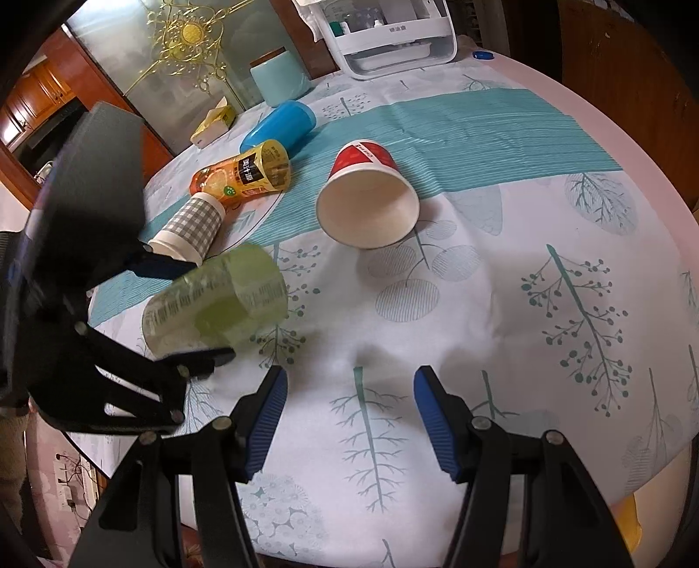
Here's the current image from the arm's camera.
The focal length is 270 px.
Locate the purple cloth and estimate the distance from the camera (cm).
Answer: No purple cloth in view, so I can't say.
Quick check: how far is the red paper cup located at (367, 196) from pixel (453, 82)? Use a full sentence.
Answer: Measured point to point, the red paper cup located at (367, 196) and pixel (453, 82) are 35.6 cm apart.
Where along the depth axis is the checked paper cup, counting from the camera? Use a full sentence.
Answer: The range from the camera to the checked paper cup is 24.1 cm.
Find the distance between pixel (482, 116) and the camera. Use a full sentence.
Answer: By my estimate, pixel (482, 116) is 24.7 cm from the camera.
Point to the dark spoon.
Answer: I can't find the dark spoon in this picture.
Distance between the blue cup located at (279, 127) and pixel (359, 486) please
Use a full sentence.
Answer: A string stretched from the blue cup located at (279, 127) to pixel (359, 486) would measure 39.0 cm.
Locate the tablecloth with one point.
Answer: (502, 306)
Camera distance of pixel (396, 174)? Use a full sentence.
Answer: Relative to the camera, pixel (396, 174) sits at a depth of 15.3 cm.
